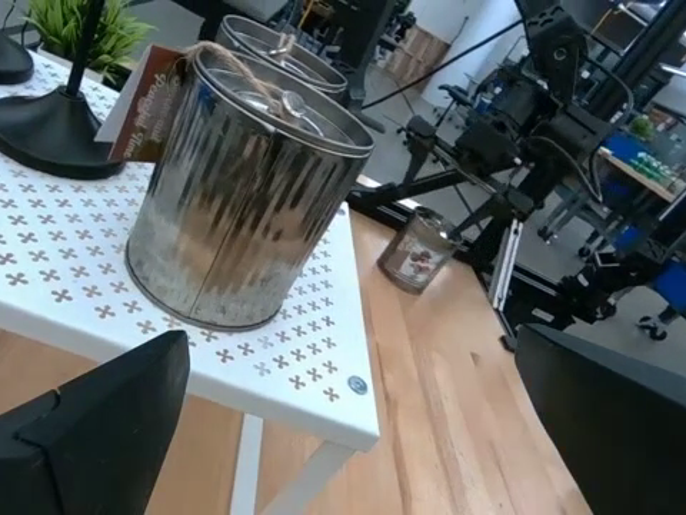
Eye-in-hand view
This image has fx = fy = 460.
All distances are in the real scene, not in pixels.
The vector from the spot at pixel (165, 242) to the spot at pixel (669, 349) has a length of 448 cm.
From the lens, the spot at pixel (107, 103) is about 30 cm away.
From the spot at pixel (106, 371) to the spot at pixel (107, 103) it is 28 cm.
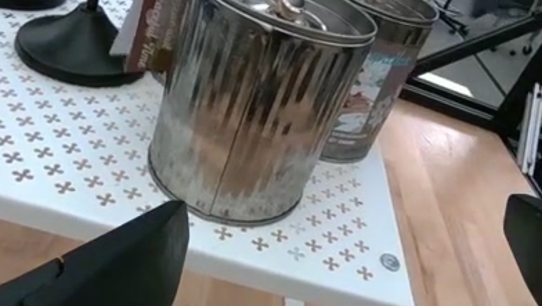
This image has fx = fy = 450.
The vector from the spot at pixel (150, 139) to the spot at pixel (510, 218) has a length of 17 cm.
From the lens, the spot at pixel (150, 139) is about 22 cm away.
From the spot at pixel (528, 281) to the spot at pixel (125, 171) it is 16 cm.
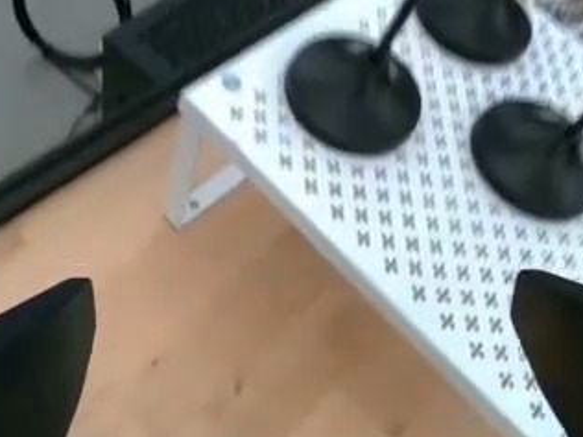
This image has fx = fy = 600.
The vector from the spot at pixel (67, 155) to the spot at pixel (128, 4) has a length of 103 cm.
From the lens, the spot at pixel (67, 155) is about 37 cm away.
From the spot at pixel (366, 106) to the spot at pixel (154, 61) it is 57 cm.
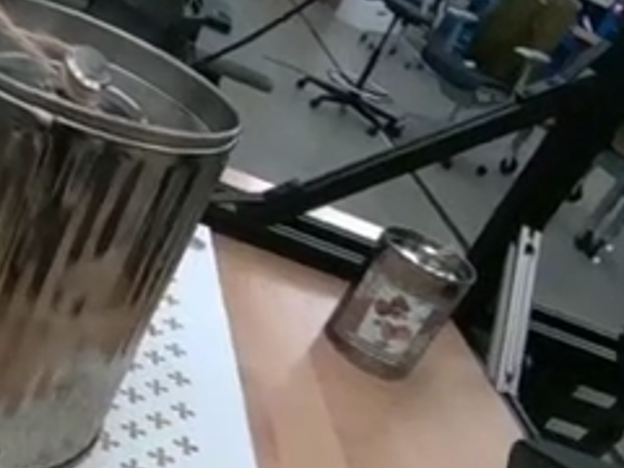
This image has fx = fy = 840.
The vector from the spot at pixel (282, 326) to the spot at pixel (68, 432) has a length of 47 cm.
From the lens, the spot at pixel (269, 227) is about 77 cm away.
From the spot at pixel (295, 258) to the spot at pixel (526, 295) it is 20 cm.
